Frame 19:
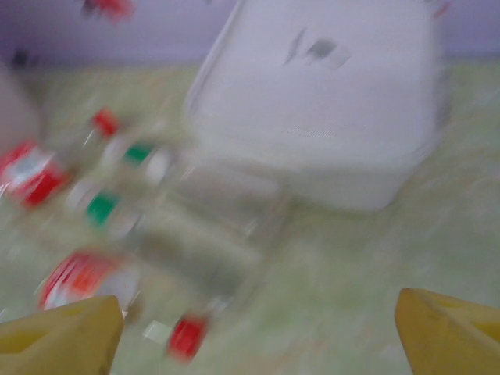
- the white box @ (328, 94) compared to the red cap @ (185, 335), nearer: The red cap
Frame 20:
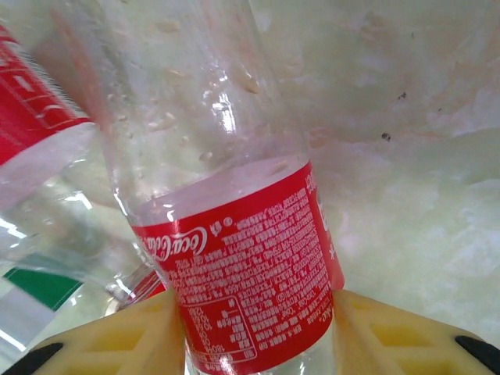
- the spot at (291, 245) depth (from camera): 7.6 centimeters
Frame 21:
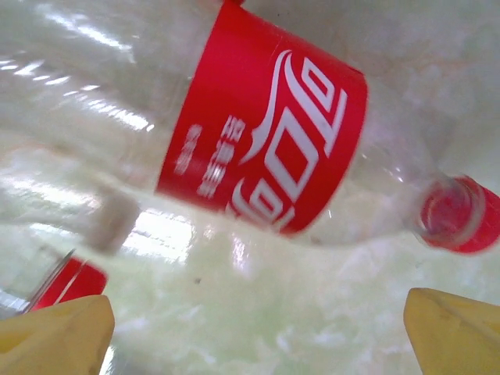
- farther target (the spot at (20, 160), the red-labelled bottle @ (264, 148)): The spot at (20, 160)
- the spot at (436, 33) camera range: 13.1 centimeters
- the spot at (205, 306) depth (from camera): 16.7 centimeters
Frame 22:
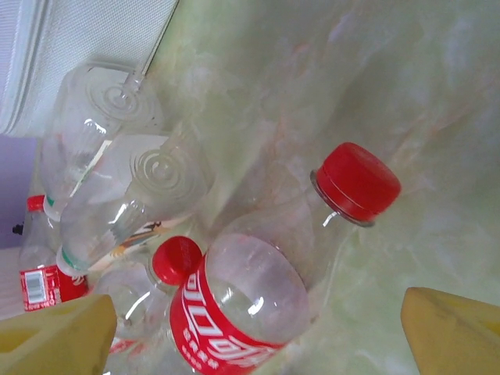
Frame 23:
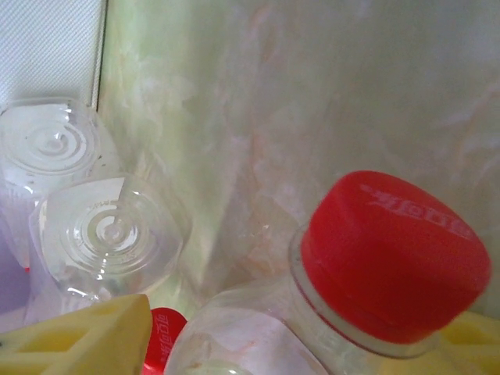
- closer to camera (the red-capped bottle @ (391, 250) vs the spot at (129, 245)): The red-capped bottle @ (391, 250)
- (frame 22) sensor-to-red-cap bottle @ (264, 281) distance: 14.1 centimeters
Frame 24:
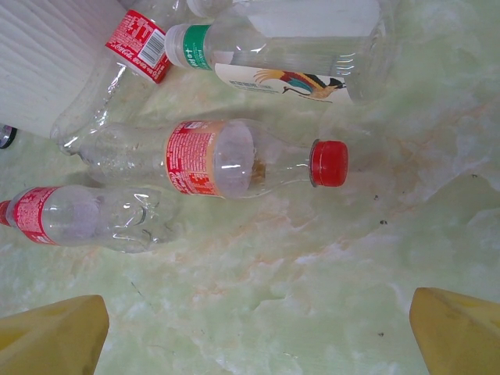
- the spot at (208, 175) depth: 21.5 centimeters
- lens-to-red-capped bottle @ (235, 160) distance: 21.1 centimeters
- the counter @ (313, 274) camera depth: 21.9 centimeters
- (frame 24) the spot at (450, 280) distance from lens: 18.2 centimeters
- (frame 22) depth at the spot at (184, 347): 15.1 centimeters
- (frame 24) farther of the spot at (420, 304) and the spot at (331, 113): The spot at (331, 113)
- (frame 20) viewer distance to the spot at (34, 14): 12.7 centimeters
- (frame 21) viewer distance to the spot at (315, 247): 16.2 centimeters
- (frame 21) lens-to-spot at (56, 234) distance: 14.1 centimeters
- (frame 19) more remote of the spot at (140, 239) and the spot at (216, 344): The spot at (140, 239)
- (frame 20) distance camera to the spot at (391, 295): 16.8 centimeters
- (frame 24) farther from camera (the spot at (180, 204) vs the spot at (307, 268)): The spot at (180, 204)
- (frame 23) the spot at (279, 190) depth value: 11.5 centimeters
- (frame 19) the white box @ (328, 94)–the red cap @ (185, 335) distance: 23.3 centimeters
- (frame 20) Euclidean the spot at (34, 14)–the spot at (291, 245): 14.3 centimeters
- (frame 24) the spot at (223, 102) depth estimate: 30.2 centimeters
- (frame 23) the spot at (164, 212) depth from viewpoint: 15.8 centimeters
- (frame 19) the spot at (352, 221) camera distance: 30.8 centimeters
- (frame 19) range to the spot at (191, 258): 30.2 centimeters
